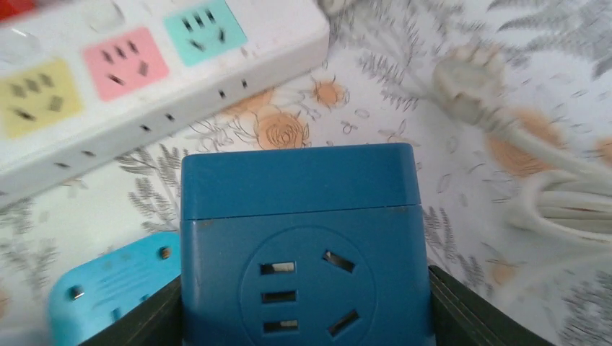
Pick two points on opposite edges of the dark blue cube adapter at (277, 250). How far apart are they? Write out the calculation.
Physical size ≈ 5.7 cm
Opposite edges: (182, 256), (425, 243)
Apparent size = sqrt((425 - 182)^2 + (256 - 243)^2) = 243 px
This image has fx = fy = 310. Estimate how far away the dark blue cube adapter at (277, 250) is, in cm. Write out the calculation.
Depth = focal length * physical size / apparent size = 310 * 5.7 / 243 = 7.3 cm
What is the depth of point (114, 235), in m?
0.155
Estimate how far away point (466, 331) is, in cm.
6.3
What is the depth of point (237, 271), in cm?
6.9
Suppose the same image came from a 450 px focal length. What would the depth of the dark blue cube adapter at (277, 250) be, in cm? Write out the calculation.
Depth = focal length * physical size / apparent size = 450 * 5.7 / 243 = 10.6 cm
